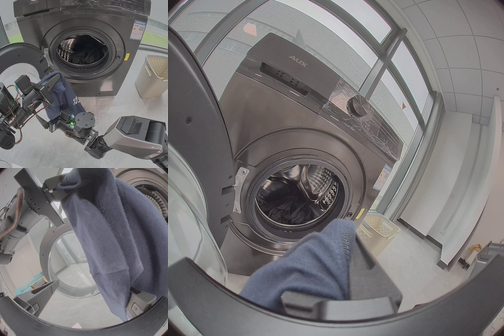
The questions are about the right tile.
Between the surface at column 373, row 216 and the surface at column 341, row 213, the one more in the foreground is the surface at column 341, row 213.
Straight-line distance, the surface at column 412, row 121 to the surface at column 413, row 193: 146.2 centimeters.
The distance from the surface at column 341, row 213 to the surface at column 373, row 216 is 65.6 centimeters.
